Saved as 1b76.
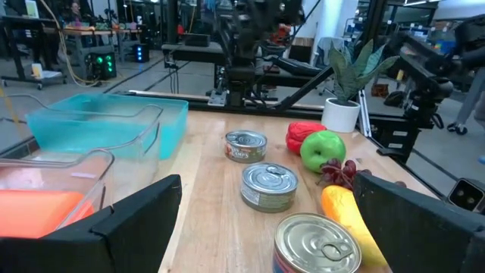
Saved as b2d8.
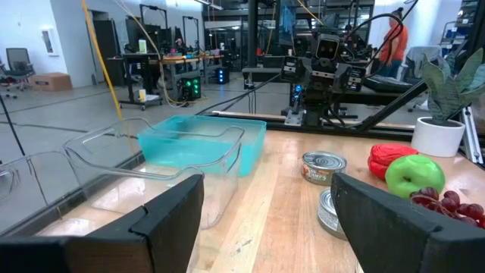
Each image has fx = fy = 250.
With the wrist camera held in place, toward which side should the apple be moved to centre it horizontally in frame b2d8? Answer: left
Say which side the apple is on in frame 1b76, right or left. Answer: right
